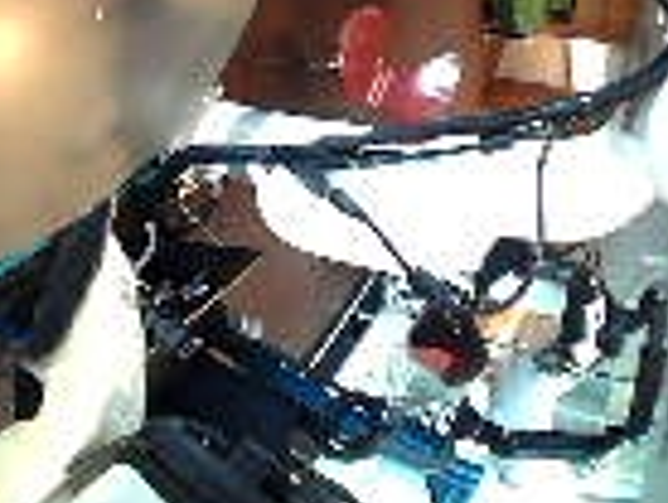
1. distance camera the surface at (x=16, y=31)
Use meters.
Around 0.193 m
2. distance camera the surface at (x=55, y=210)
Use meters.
Around 0.305 m
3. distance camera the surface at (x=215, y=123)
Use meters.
Around 0.418 m
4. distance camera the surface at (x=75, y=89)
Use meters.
Around 0.265 m
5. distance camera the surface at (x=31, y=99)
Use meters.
Around 0.235 m
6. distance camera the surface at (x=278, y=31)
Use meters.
Around 1.463 m
